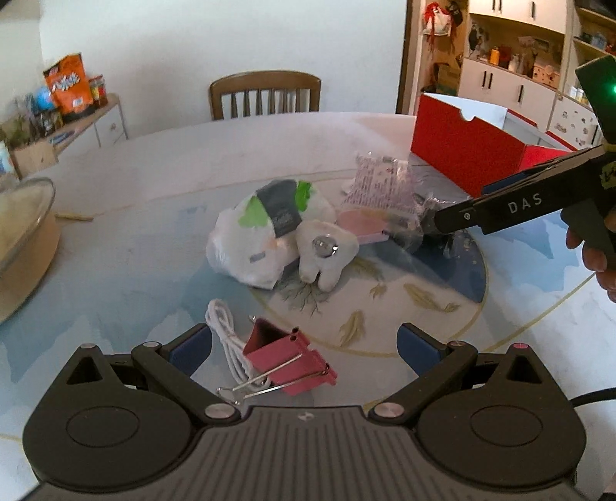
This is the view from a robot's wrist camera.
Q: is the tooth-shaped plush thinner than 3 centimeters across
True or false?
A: False
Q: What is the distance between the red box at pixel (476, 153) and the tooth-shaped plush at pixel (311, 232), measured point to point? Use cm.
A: 27.8
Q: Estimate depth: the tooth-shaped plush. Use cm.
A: 23.7
